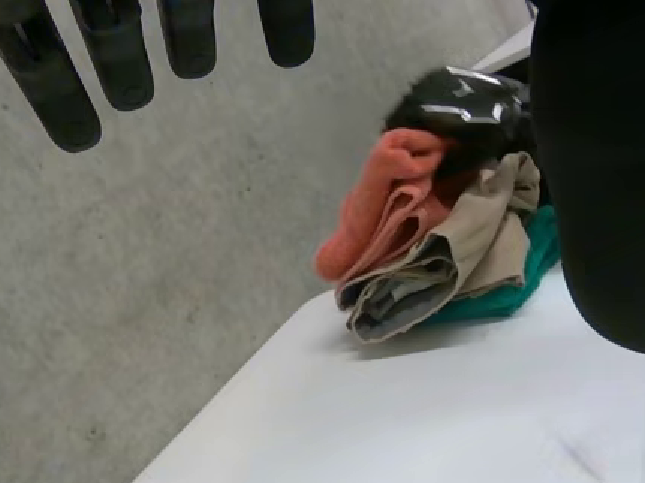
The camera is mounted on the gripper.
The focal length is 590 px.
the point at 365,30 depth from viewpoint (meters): 1.382
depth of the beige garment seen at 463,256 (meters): 0.542
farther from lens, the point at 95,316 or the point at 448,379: point at 95,316
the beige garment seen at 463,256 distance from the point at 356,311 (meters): 0.144
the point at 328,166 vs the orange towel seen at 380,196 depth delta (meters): 0.541
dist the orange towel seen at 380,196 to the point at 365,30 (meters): 0.903
